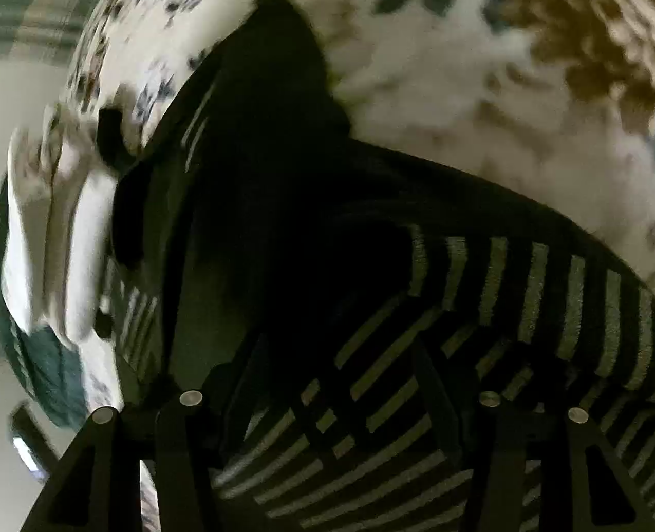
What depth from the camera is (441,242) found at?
94mm

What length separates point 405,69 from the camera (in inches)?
4.01

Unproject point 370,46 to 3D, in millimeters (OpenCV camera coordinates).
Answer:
(18, -93, 109)

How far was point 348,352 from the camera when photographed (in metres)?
0.12

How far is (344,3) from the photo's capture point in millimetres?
113

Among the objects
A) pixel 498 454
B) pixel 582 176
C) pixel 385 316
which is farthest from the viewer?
pixel 385 316

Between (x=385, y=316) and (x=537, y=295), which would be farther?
(x=385, y=316)

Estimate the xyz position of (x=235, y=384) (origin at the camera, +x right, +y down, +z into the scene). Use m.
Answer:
(-0.026, 0.034, 0.083)

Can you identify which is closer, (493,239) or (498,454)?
(498,454)

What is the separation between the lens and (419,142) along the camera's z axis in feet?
0.34

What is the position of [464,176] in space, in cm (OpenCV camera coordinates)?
(4.6, -3.0, 9.5)

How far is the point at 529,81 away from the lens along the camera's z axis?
7.7 centimetres

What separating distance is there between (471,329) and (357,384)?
0.168 ft

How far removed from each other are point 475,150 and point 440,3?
69 mm

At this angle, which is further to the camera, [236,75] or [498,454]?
[236,75]

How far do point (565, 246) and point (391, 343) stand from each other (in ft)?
0.23

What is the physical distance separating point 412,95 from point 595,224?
0.08 metres

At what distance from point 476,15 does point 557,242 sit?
3.61 inches

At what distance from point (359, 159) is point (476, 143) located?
0.04 metres

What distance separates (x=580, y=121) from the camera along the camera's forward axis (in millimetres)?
69

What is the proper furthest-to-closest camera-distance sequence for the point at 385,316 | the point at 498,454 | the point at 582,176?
the point at 385,316 > the point at 582,176 > the point at 498,454

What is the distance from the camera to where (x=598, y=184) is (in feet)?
0.23

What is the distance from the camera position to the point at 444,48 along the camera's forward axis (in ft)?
0.30
